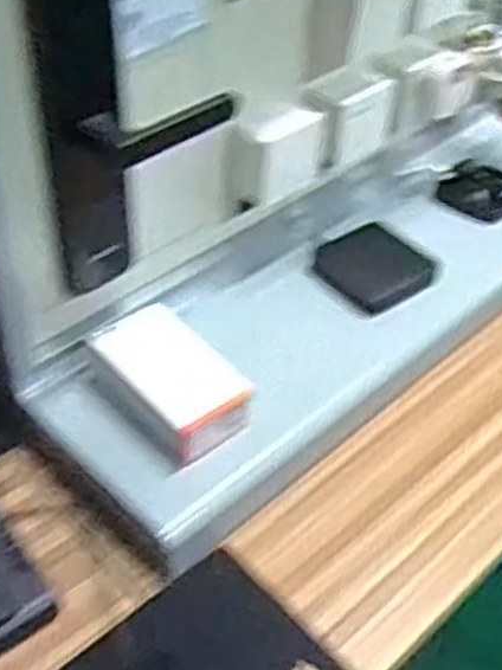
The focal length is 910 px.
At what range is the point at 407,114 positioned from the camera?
1126 mm

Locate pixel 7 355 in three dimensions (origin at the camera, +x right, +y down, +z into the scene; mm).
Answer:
(-247, 20, 945)

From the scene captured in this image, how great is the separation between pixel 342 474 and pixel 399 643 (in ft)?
0.609

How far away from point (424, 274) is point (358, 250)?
0.281ft

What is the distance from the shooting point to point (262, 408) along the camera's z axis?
3.071ft

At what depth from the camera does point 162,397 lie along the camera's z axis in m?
0.886

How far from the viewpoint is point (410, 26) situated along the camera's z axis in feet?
3.432

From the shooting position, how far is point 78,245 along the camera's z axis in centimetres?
89.8

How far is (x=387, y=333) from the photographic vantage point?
101.8 cm

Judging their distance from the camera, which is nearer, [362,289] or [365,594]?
[365,594]

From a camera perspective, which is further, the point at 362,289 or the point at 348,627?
the point at 362,289

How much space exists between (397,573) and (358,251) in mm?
394

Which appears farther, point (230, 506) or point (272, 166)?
point (272, 166)

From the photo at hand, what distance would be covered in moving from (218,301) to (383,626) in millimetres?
384

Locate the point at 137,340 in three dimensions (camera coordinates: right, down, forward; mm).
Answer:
(-114, 4, 933)

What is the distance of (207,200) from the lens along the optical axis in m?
1.010

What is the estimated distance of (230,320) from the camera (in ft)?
3.299

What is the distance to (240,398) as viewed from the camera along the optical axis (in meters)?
0.865

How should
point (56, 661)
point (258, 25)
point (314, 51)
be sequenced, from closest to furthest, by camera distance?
point (56, 661) < point (258, 25) < point (314, 51)

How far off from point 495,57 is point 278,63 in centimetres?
32.0

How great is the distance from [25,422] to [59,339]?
0.302ft

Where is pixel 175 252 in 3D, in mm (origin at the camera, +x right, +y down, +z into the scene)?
(-83, -92, 1015)

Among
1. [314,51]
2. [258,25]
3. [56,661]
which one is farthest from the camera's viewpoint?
[314,51]
